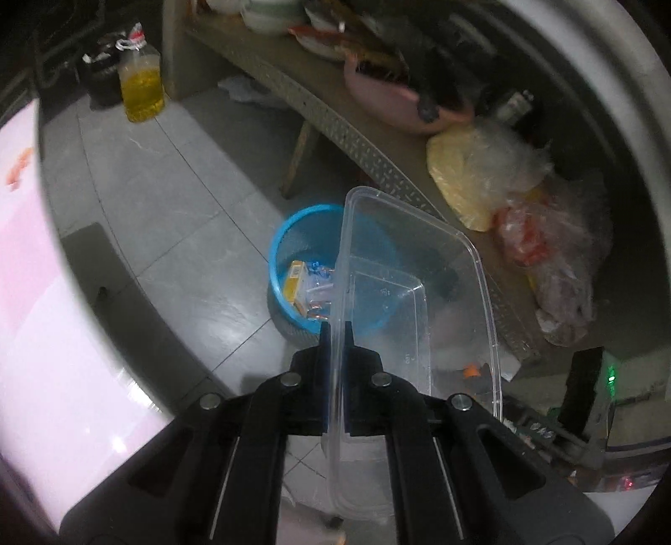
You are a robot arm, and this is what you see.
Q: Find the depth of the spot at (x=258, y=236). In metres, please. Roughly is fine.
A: 0.65 metres
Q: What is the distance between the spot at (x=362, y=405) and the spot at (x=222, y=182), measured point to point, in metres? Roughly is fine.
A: 0.74 metres
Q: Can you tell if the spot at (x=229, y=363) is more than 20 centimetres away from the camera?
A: Yes
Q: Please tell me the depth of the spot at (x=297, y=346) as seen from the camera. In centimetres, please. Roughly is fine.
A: 59 centimetres
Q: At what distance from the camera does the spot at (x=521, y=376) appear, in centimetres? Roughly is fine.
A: 40 centimetres
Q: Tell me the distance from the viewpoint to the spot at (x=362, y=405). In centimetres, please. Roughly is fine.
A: 7 centimetres
